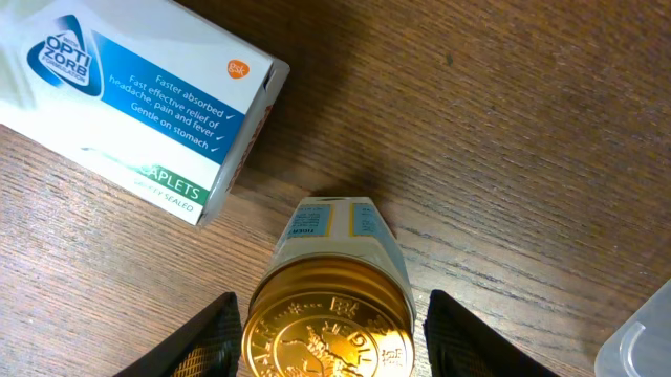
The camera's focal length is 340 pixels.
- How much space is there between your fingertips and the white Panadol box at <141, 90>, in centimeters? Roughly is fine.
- 7 cm
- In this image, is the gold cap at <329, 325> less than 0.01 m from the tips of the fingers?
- No
